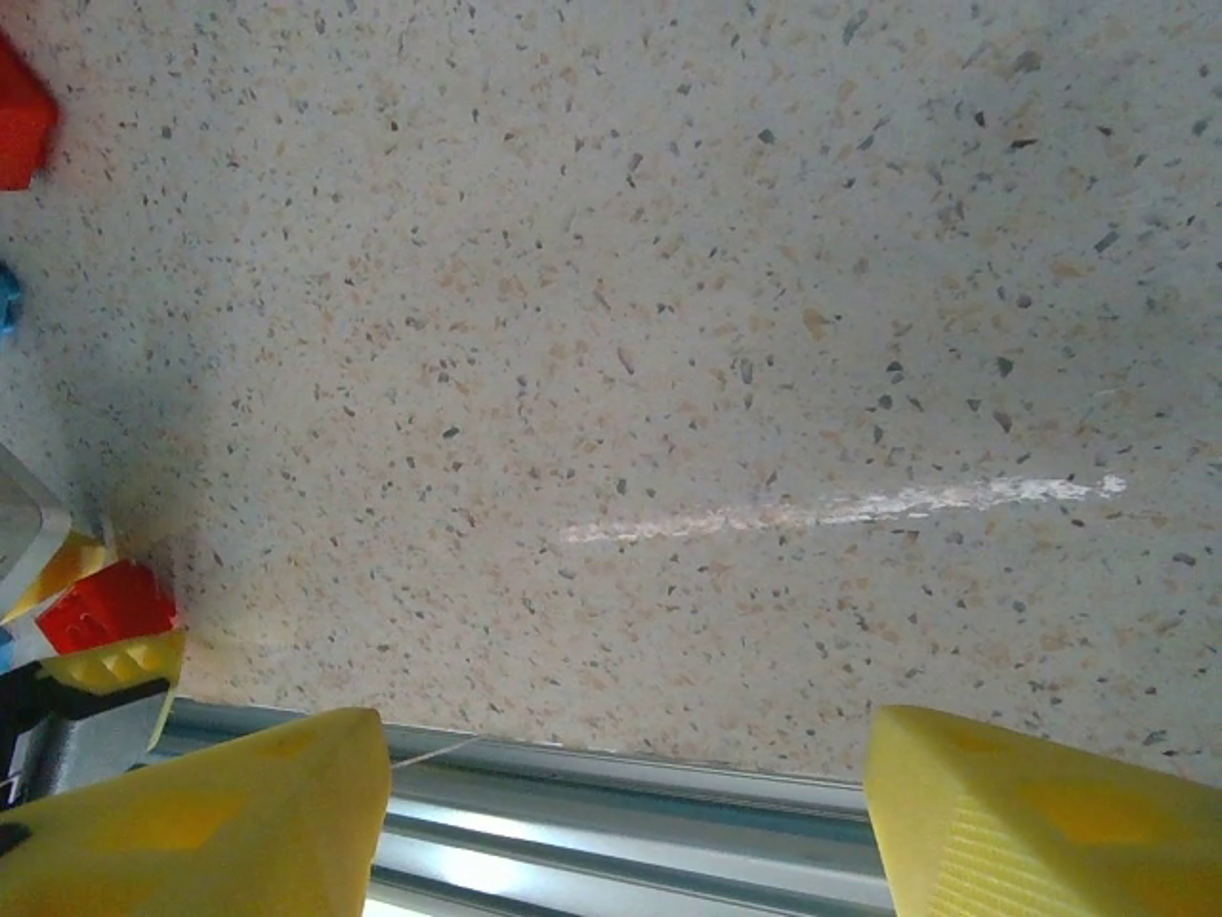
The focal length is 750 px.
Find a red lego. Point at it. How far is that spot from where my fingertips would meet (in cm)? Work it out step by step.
Where the fingertips would meet: at (624, 744), depth ≈ 9.3 cm
Red lego: at (117, 602), depth ≈ 26.9 cm
Forward = object depth - fingertip depth = 26.9 - 9.3 = 17.6 cm
Right of the fingertips ≈ -18.2 cm
Down from the fingertips ≈ 1.5 cm
Straight-line distance = √(forward² + right² + down²) = √(17.6² + (-18.2)² + 1.5²) = 25.4 cm
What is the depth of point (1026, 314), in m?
0.126
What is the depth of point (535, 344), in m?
0.171
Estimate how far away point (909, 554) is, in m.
0.150
